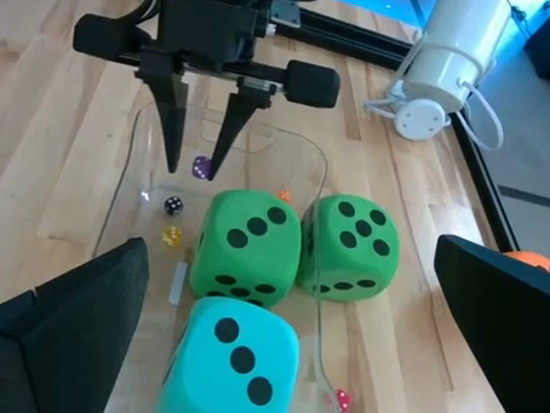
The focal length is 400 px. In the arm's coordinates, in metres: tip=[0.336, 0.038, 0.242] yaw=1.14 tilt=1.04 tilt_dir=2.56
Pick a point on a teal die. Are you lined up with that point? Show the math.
Teal die: pixel (231, 376)
Going straight down, the gripper lands at: (209, 392)
Error right in the picture ≈ 0.013 m
Error up in the picture ≈ 0.010 m
Picture right, in the arm's axes = (cos(yaw), sin(yaw)) = (cos(1.14), sin(1.14)) = (0.418, 0.909)
Picture up, in the arm's axes = (-sin(yaw), cos(yaw)) = (-0.909, 0.418)
Move = error right * picture right + error up * picture up = 0.013 * (0.418, 0.909) + 0.010 * (-0.909, 0.418) = (-0.004, 0.016) m
New position = tip + move = (0.336, 0.038) + (-0.004, 0.016) = (0.332, 0.054) m
Length of the move = sqrt((-0.004)^2 + 0.016^2) = 0.016 m
Lined up (within 0.02 m)? 0.016 < 0.02, so yes
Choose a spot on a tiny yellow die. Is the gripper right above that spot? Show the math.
Tiny yellow die: pixel (172, 233)
Going straight down, the gripper lands at: (209, 392)
Error right in the picture ≈ -0.040 m
Error up in the picture ≈ 0.153 m
Picture right, in the arm's axes = (cos(yaw), sin(yaw)) = (cos(1.14), sin(1.14)) = (0.418, 0.909)
Picture up, in the arm's axes = (-sin(yaw), cos(yaw)) = (-0.909, 0.418)
Move = error right * picture right + error up * picture up = -0.040 * (0.418, 0.909) + 0.153 * (-0.909, 0.418) = (-0.156, 0.028) m
New position = tip + move = (0.336, 0.038) + (-0.156, 0.028) = (0.180, 0.066) m
Length of the move = sqrt((-0.156)^2 + 0.028^2) = 0.158 m
Lined up (within 0.02 m)? 0.158 >= 0.02, so no
